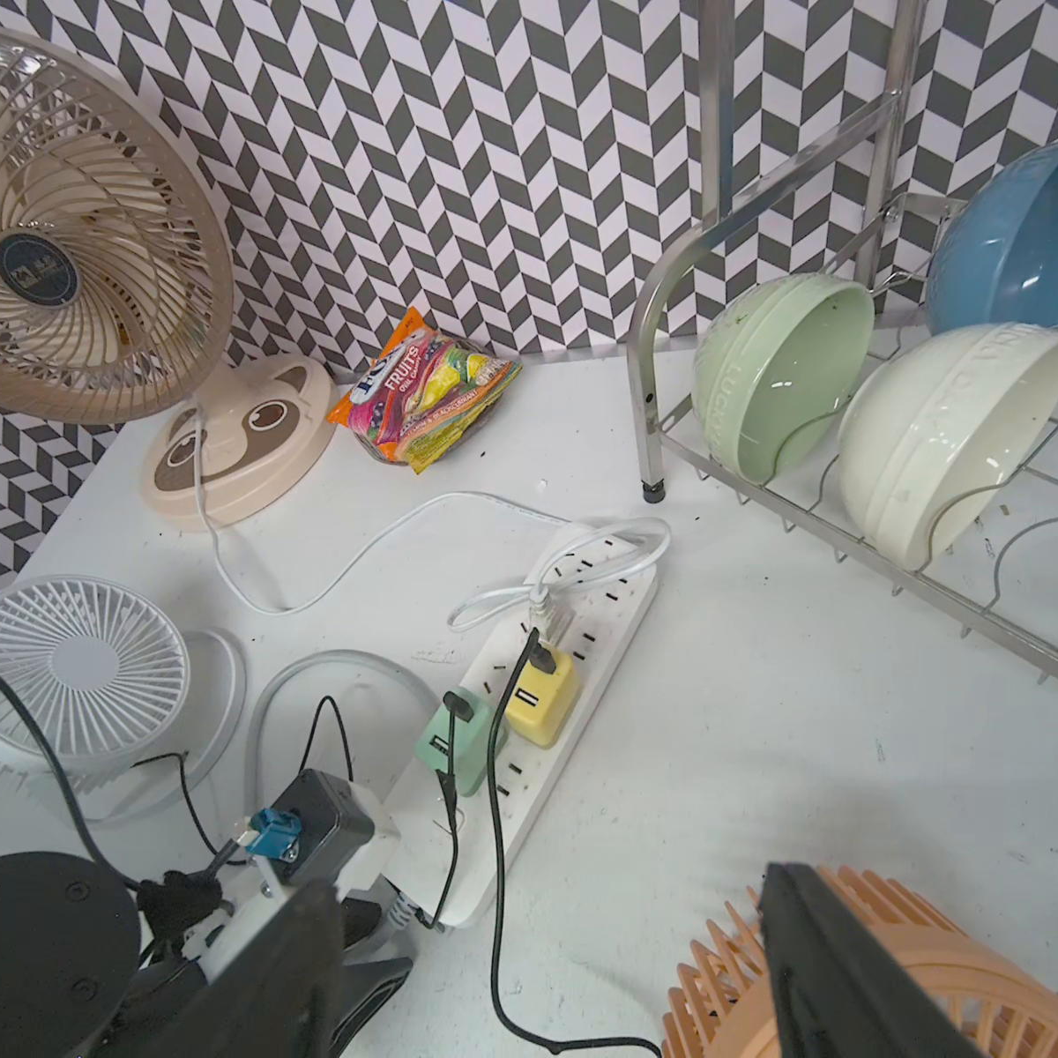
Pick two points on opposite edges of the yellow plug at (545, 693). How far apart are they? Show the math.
True size ≈ 4.8 cm
Edge pixels: (524, 736), (565, 654)
Apparent size = √((565 - 524)² + (736 - 654)²) = 92 px
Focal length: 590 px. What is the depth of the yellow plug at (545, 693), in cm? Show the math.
Depth = focal length × true size / apparent size = 590 × 4.8 / 92 = 30.8 cm
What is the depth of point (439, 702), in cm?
38.3
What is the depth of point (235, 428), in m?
0.569
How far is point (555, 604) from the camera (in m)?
0.391
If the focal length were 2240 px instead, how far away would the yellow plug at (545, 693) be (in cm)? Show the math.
Depth = focal length × true size / apparent size = 2240 × 4.8 / 92 = 116.9 cm
